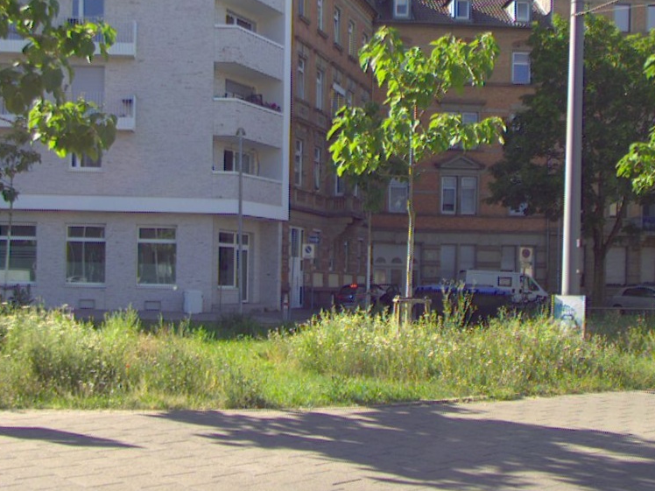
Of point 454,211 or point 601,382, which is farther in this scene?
point 454,211

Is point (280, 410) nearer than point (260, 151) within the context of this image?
Yes

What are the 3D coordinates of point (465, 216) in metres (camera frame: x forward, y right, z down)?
(50.61, 7.78, -1.54)

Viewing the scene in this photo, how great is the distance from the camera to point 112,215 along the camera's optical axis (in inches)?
1333

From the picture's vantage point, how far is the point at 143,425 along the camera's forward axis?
7.42 meters

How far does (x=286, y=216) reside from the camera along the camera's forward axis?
37.2 m

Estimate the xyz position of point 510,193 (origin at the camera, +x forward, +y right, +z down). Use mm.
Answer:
(33780, 6854, -1836)

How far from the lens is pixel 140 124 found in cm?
3360

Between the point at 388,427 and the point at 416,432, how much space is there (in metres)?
0.28

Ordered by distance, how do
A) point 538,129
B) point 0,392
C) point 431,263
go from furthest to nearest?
1. point 431,263
2. point 538,129
3. point 0,392

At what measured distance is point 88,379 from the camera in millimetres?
9537

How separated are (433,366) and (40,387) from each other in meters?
5.09

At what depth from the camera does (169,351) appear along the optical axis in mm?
9719

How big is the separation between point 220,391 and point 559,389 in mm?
4748

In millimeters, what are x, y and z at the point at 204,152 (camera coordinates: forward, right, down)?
(33859, -4827, -3488)

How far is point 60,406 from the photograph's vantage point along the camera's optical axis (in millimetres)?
8308

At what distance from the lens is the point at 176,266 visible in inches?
1345

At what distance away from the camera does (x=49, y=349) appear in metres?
9.57

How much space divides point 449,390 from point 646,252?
44.9 m

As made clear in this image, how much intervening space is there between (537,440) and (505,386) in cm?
319

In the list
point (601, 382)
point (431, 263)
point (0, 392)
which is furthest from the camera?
point (431, 263)

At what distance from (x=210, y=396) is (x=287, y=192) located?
28278 mm

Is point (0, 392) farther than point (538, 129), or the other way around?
point (538, 129)
